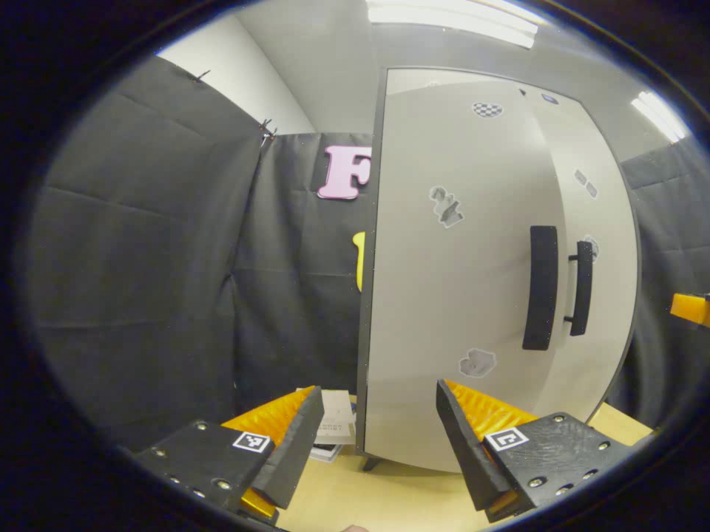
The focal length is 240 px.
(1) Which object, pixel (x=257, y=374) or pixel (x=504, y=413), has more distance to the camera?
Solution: pixel (x=257, y=374)
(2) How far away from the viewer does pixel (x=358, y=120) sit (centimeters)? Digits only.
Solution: 218.9
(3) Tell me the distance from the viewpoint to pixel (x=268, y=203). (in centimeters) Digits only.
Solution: 99.2
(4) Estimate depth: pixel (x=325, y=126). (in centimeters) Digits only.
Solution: 236.1
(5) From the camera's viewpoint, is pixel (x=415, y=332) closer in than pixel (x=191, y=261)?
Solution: yes
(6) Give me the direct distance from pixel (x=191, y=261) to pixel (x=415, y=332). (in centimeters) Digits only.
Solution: 78.6
